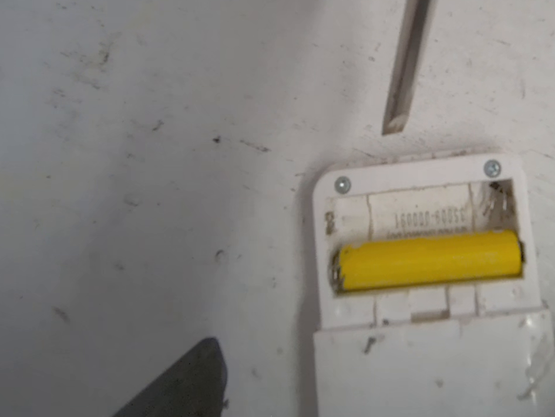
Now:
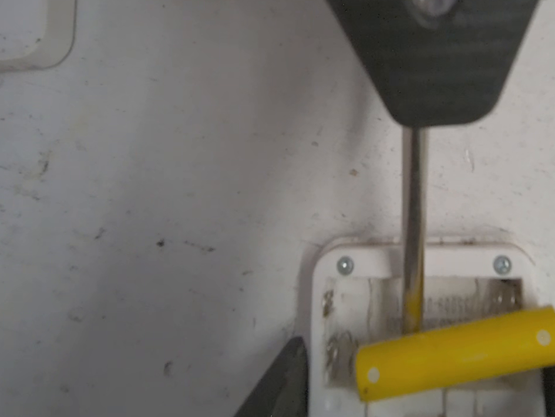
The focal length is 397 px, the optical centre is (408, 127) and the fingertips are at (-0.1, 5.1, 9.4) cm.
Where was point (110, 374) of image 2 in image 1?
[162, 256]
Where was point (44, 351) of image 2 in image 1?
[99, 230]
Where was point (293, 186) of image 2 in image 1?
[348, 97]
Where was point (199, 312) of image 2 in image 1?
[251, 207]
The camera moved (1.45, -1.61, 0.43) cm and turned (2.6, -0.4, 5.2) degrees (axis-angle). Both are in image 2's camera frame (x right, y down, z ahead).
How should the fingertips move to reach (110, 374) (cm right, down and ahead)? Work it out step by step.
Same point in image 1: (162, 256)
Lens distortion: small, but non-square pixels can throw off triangulation
Depth by eye ≈ 10.3 cm
Right of the camera ≈ -7.8 cm
Down from the camera ≈ 6.0 cm
From the fingertips = (right, down, depth) − fingertips = (-7.8, 6.0, 10.3) − (-0.1, 5.1, 9.4) = (-7.7, 0.9, 0.9) cm
Between the fingers? no
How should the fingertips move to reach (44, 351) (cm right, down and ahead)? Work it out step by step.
Same point in image 1: (99, 230)
Lens distortion: small, but non-square pixels can throw off triangulation
Depth by eye ≈ 10.5 cm
Right of the camera ≈ -9.7 cm
Down from the camera ≈ 5.5 cm
From the fingertips = (right, down, depth) − fingertips = (-9.7, 5.5, 10.5) − (-0.1, 5.1, 9.4) = (-9.6, 0.4, 1.1) cm
Between the fingers? no
